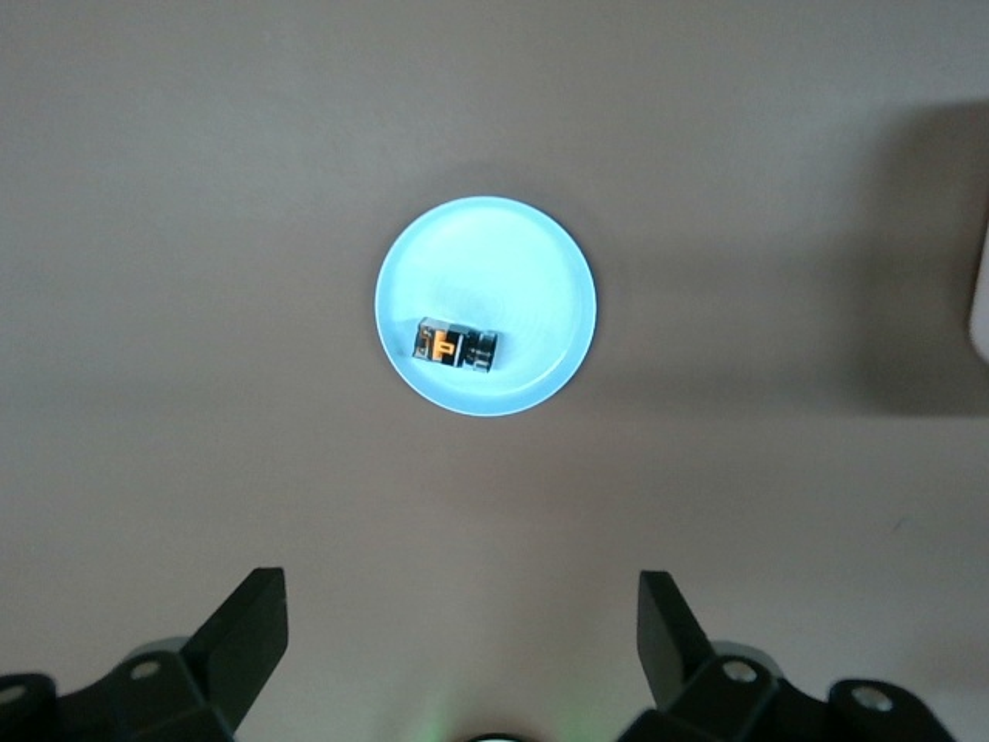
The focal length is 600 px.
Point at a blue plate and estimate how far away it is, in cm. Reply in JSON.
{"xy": [482, 263], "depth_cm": 50.7}
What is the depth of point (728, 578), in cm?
58.5
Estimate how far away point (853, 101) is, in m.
0.46
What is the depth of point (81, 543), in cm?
60.9
